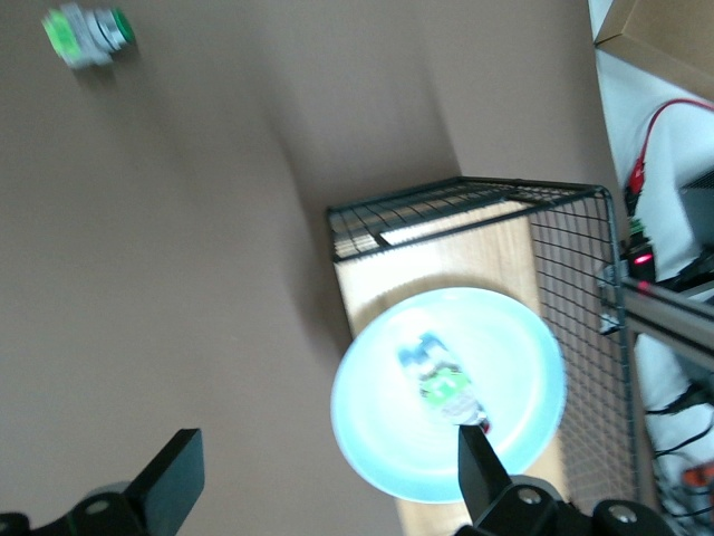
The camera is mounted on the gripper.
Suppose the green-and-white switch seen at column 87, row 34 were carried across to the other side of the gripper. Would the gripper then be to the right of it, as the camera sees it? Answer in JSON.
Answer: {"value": "no"}
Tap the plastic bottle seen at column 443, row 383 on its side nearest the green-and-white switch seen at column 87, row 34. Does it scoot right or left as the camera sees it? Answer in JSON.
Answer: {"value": "right"}
